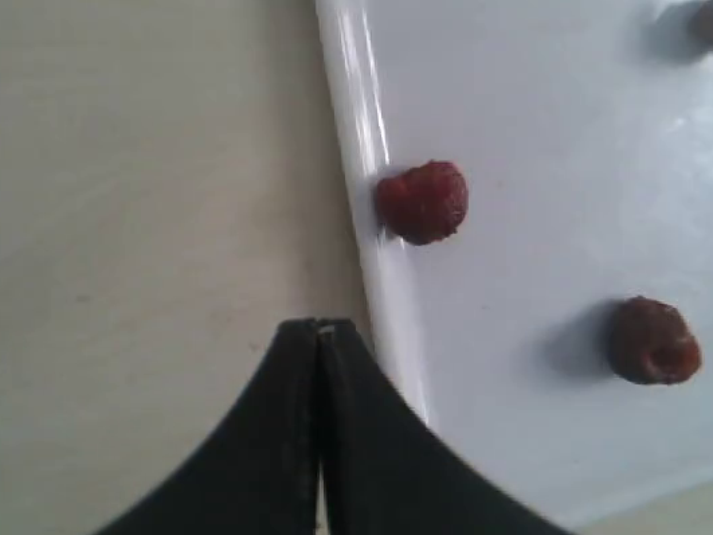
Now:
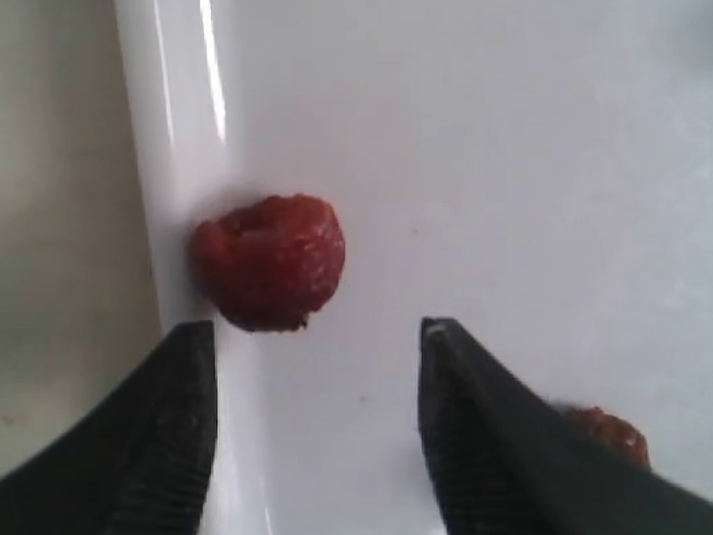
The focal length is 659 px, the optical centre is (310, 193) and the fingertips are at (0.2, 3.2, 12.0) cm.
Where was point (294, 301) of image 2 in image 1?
[441, 224]
